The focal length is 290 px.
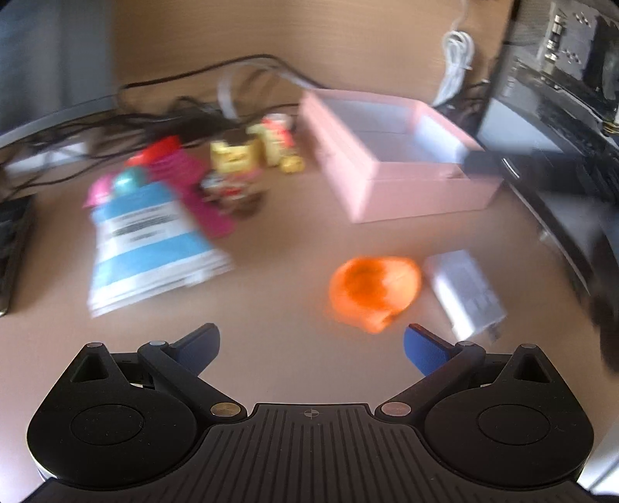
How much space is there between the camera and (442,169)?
247 mm

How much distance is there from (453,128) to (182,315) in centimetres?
39.6

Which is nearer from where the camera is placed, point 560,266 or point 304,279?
point 304,279

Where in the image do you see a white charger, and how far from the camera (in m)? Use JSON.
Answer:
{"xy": [466, 293], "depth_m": 0.207}

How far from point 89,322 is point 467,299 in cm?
29.3

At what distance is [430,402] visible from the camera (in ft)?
0.21

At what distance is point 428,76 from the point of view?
399mm

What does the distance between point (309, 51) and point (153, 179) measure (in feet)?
0.94

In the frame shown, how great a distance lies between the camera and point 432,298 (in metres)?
0.22

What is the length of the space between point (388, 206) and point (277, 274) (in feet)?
0.40

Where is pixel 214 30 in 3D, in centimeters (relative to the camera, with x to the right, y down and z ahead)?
(-13.1, -30.5, 28.9)

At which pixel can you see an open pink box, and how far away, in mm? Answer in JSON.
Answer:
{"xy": [391, 181], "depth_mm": 239}

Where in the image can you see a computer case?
[553, 115]

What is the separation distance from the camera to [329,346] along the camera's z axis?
7.38 inches

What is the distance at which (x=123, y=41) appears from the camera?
9.95 inches

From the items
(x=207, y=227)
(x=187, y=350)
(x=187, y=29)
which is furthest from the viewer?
(x=187, y=29)

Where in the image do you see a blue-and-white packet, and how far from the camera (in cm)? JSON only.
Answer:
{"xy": [151, 243], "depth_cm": 17.0}

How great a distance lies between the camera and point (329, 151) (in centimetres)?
29.8

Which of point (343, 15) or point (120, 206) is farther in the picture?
point (343, 15)

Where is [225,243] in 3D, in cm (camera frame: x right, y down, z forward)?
(-7.1, -1.0, 23.4)

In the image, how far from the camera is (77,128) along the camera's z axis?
292 millimetres
